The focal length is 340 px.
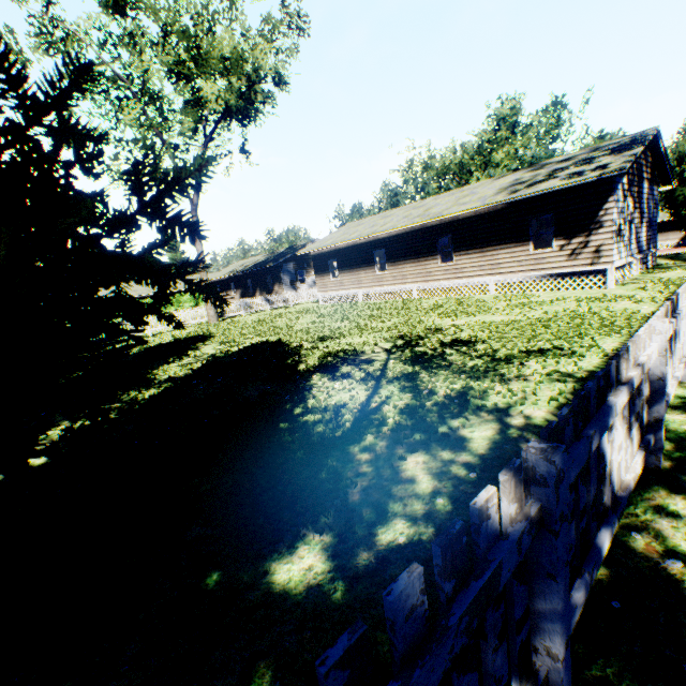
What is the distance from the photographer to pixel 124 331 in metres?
2.37

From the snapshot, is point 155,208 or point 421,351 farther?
point 421,351

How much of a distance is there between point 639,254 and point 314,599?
22070 mm

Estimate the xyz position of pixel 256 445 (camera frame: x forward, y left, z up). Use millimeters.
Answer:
(4805, 1209, -1434)

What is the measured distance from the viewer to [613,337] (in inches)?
290

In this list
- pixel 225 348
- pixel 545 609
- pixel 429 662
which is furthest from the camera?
pixel 225 348

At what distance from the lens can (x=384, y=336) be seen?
11461mm

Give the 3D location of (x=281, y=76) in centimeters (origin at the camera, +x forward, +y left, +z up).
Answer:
(2503, 450, 1944)

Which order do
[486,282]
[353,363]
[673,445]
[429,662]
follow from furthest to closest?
[486,282]
[353,363]
[673,445]
[429,662]

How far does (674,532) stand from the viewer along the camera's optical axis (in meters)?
2.53

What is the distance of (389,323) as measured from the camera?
14273 millimetres

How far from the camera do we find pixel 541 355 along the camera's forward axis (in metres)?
7.09

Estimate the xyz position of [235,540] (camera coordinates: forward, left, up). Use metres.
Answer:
(3.07, 0.96, -1.77)

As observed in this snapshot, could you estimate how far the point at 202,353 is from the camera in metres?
13.4

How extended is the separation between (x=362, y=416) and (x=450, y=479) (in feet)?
6.42

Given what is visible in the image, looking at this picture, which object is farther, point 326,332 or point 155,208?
point 326,332

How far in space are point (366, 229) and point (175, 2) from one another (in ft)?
49.7

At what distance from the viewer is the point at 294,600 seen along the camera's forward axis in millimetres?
2445

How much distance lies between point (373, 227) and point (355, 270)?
3315mm

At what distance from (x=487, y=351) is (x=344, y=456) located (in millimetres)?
5199

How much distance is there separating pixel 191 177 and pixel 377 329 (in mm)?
11523

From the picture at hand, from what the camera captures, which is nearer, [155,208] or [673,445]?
[155,208]

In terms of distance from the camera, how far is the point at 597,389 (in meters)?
2.00
